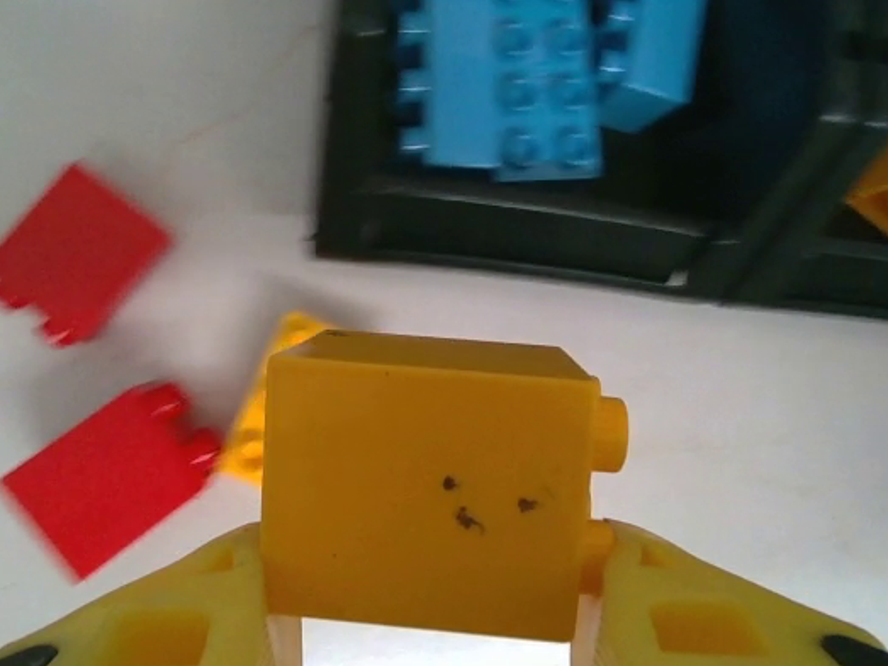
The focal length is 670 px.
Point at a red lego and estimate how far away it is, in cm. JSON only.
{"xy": [75, 255], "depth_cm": 17.5}
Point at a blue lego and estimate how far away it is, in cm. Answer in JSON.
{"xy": [649, 34], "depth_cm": 19.0}
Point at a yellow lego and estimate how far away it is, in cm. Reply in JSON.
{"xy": [430, 462], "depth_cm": 7.7}
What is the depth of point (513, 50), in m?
0.190
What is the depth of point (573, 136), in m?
0.195
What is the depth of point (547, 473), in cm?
7.7
